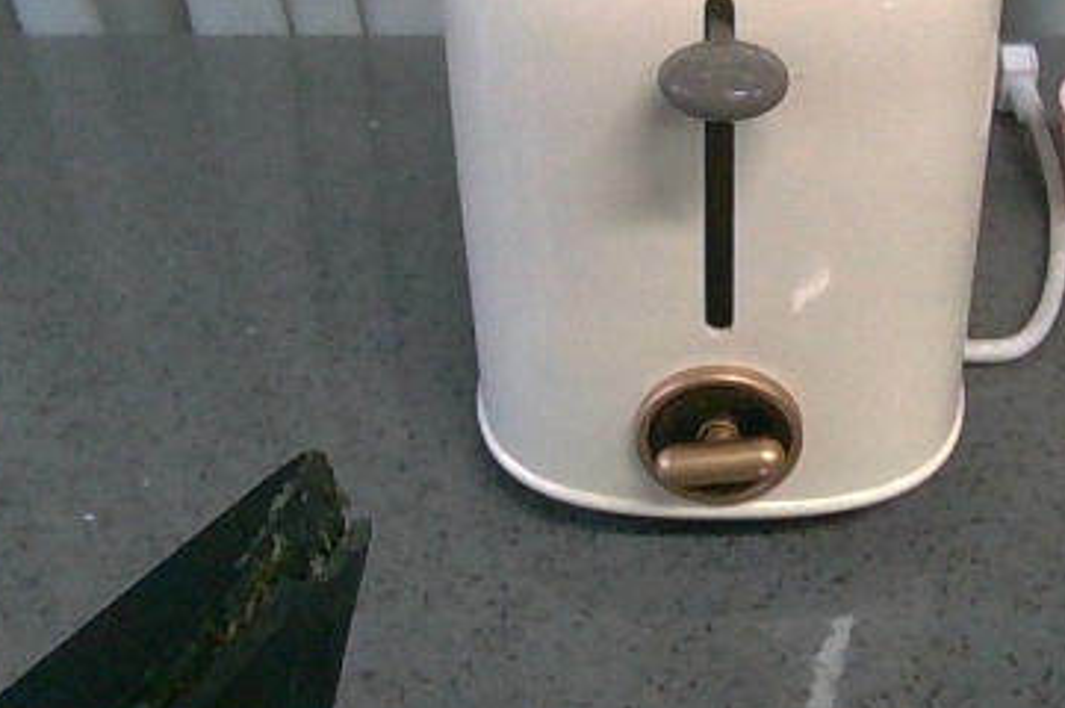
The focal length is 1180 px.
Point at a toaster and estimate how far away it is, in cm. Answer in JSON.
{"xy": [721, 63], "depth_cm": 21.8}
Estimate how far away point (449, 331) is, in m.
0.388
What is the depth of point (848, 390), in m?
0.276
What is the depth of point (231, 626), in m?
0.077
